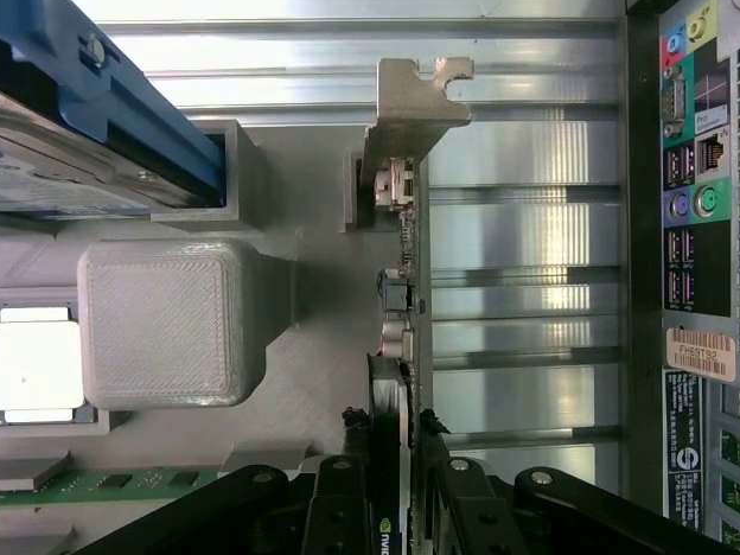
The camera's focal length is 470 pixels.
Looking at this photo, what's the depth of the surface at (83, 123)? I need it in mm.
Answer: 91 millimeters.
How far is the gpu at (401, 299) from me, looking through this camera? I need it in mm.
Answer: 140 millimeters.
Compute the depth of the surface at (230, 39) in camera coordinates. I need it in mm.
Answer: 221 millimeters.
